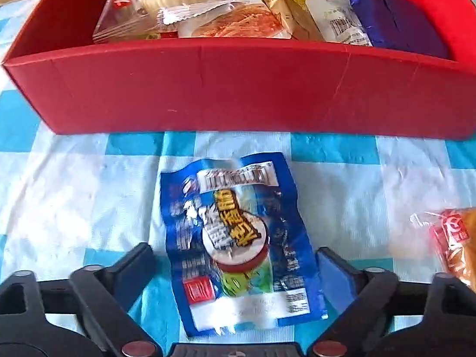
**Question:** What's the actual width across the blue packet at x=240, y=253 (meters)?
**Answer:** 0.066 m

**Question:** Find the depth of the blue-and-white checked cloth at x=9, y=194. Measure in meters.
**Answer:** 0.168 m

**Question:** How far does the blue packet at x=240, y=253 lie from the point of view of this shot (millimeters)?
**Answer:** 144 mm

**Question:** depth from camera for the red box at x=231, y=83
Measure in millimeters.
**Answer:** 147 mm

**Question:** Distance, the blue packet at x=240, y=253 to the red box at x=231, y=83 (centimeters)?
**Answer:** 7.8 cm

